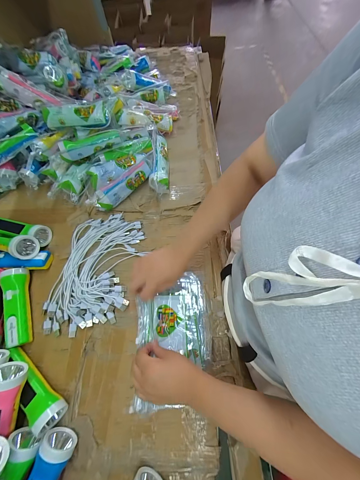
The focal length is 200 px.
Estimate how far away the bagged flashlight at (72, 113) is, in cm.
55.2
